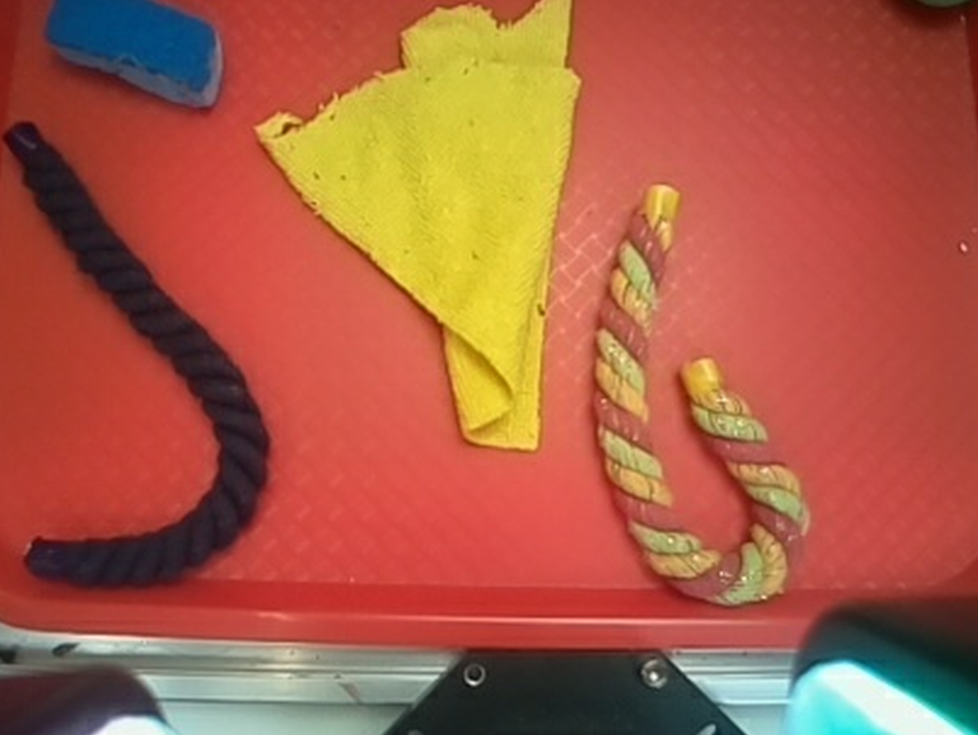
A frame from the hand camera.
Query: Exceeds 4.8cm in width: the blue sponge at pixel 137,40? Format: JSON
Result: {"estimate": false}
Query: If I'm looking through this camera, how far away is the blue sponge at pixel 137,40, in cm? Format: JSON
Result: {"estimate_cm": 28.1}
